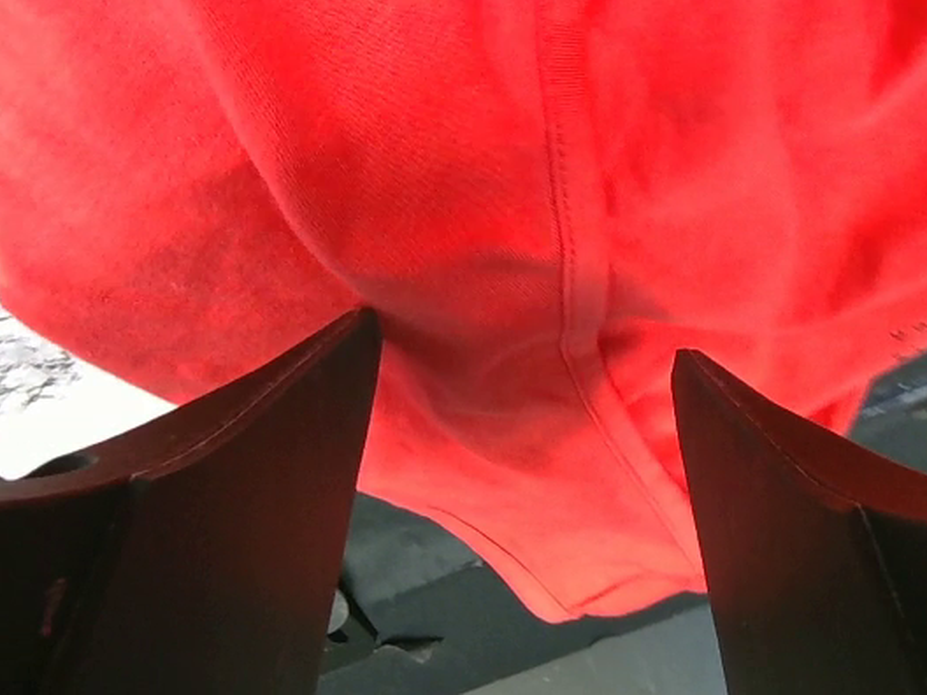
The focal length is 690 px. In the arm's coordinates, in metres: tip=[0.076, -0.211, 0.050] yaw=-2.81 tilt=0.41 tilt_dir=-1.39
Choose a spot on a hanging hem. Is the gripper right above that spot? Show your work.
Hanging hem: pixel (569, 602)
Spot straight below the gripper: (517, 362)
Error right in the image ≈ 0.017 m
Error up in the image ≈ -0.123 m
Image right, in the arm's axes = (cos(yaw), sin(yaw)) = (cos(-2.81), sin(-2.81)) = (-0.946, -0.326)
Image up, in the arm's axes = (-sin(yaw), cos(yaw)) = (0.326, -0.946)
Move = error right × image right + error up × image up = 0.017 × (-0.946, -0.326) + (-0.123) × (0.326, -0.946) = (-0.056, 0.111) m
Goal = tip + move = (0.076, -0.211) + (-0.056, 0.111) = (0.020, -0.100) m
Length of the move = √((-0.056)² + 0.111²) = 0.124 m
Lined up (within 0.02 m)? 0.124 ≥ 0.02, so no
